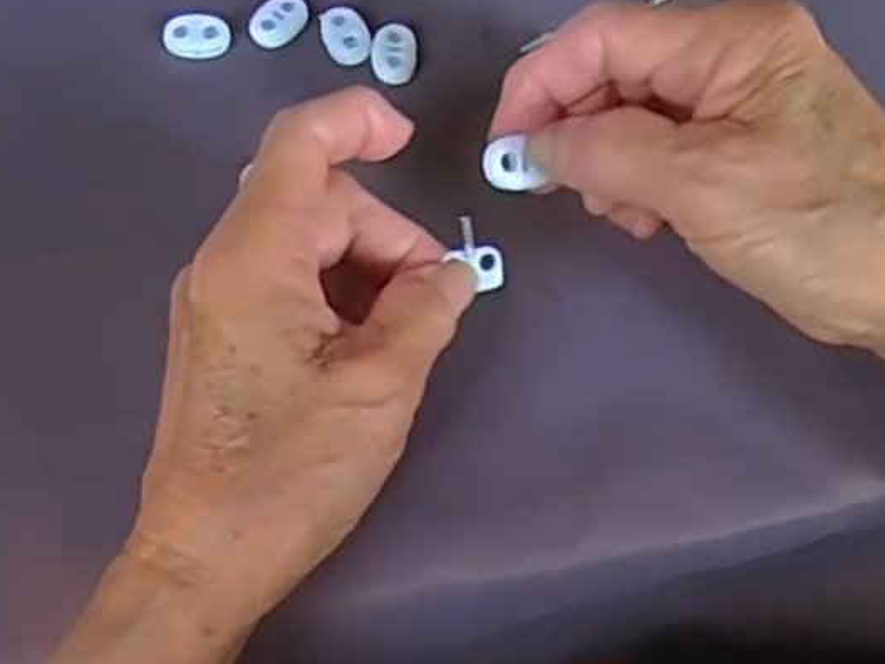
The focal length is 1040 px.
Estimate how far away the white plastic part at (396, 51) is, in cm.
35.6
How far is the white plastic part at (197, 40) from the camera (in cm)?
35.7
